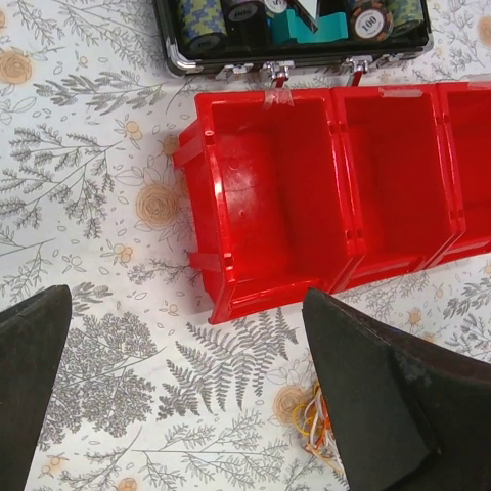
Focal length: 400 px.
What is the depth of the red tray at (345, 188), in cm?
35.9
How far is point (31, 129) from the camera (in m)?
0.323
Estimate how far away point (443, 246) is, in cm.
38.2
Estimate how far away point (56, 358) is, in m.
0.137
